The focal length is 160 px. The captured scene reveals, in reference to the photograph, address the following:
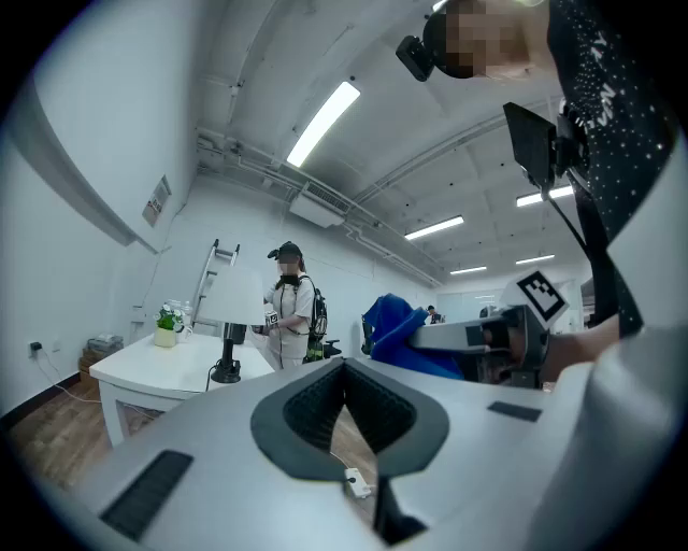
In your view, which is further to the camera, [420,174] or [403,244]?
[403,244]

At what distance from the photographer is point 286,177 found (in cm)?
240.8

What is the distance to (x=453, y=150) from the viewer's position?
1.745m

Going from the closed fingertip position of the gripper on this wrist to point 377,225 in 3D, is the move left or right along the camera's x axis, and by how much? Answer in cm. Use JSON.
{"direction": "right", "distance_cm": 68.2}

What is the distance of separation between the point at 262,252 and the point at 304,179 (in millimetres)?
1587

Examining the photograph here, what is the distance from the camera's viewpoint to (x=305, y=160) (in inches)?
95.97

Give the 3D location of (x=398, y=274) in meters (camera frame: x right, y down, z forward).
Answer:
(1.807, -0.050, 5.115)

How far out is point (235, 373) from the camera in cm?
42.3

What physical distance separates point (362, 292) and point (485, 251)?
4652 millimetres

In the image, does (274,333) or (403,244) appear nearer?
(274,333)

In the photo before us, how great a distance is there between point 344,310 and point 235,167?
11.602ft

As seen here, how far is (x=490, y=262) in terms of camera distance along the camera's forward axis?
4.949m

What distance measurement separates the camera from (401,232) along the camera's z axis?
4.406 meters

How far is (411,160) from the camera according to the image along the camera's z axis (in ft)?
7.053

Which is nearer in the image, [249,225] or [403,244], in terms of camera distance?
[249,225]

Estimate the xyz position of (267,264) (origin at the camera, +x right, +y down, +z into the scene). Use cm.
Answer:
(-133.7, -21.8, 271.9)

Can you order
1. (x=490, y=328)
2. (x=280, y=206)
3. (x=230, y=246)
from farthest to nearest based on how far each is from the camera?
1. (x=280, y=206)
2. (x=230, y=246)
3. (x=490, y=328)

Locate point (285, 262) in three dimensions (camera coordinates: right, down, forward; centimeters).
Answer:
(-44.1, -11.2, 120.9)

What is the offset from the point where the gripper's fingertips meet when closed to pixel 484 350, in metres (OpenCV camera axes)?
(0.123, 0.015, 0.004)

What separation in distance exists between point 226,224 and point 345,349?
3.463 meters

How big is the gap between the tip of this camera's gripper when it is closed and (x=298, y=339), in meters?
1.209

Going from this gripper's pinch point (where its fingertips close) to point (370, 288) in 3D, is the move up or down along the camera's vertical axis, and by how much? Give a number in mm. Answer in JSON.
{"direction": "down", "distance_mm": 276}

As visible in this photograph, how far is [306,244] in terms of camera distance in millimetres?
3247

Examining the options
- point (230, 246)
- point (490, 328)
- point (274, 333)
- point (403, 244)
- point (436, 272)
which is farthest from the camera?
point (436, 272)

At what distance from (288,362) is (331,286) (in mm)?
2386

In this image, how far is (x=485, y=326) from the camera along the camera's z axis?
0.129m

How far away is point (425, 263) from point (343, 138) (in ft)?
16.075
